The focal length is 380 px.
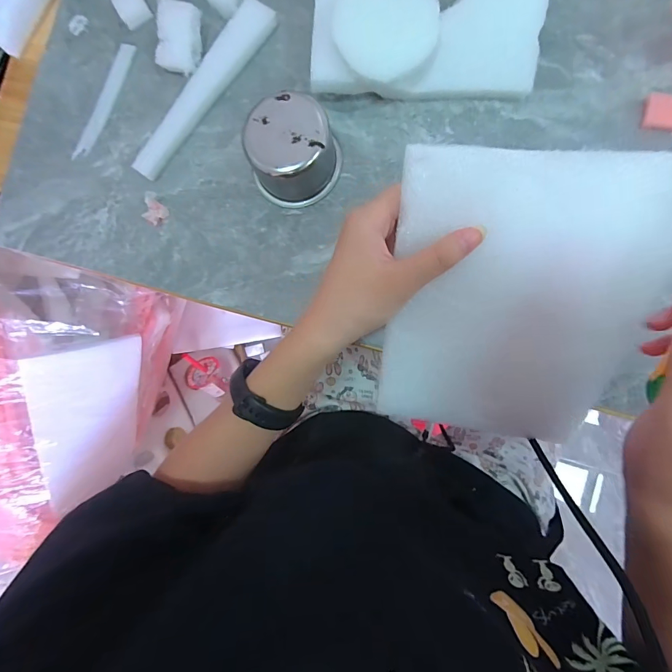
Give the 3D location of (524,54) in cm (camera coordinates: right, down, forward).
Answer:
(14.7, -21.9, 29.5)

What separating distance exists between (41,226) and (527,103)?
17.60 inches

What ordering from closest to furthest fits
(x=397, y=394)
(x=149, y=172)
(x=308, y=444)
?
(x=397, y=394), (x=149, y=172), (x=308, y=444)

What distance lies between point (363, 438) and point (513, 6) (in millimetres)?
389

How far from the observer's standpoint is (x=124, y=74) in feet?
1.16

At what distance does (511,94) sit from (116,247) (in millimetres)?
364

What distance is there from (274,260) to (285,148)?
8.9cm

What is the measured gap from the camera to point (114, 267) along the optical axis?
0.35m

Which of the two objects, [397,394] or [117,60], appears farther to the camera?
[117,60]

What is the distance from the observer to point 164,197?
34.0cm

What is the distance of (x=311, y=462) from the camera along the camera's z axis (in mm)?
351

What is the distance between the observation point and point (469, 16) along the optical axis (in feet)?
0.97

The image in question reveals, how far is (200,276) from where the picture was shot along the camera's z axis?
1.108 ft

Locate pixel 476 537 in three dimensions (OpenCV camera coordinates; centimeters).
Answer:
(13.0, 18.6, 35.0)

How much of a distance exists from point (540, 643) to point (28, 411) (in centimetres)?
76.2

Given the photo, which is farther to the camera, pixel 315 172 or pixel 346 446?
pixel 346 446

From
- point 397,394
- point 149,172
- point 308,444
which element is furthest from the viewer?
point 308,444

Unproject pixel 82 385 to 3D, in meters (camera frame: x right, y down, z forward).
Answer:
(-0.454, 0.089, 0.679)

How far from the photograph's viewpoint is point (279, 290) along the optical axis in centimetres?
32.7

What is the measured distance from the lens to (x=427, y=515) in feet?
1.11

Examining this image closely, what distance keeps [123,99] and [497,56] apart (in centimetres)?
33.1

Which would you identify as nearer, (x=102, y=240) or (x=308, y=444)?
(x=102, y=240)

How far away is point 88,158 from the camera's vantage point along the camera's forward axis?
35.5 cm
